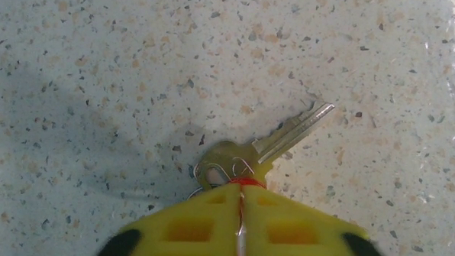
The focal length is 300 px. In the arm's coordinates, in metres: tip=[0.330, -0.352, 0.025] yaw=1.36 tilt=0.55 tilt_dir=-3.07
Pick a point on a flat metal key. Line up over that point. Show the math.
Flat metal key: pixel (286, 135)
Where the gripper would land: (240, 201)
Gap right in the picture: about 0.013 m
Gap up in the picture: about 0.020 m
Picture right, in the arm's axes = (cos(yaw), sin(yaw)) = (cos(1.36), sin(1.36)) = (0.209, 0.978)
Picture up, in the arm's axes = (-sin(yaw), cos(yaw)) = (-0.978, 0.209)
Move = gap right * picture right + gap up * picture up = 0.013 * (0.209, 0.978) + 0.020 * (-0.978, 0.209) = (-0.017, 0.017) m
New position = tip + move = (0.330, -0.352) + (-0.017, 0.017) = (0.313, -0.335) m
Distance to move = sqrt((-0.017)^2 + 0.017^2) = 0.024 m
Lined up before the move (within 0.02 m)? 0.024 >= 0.02, so no
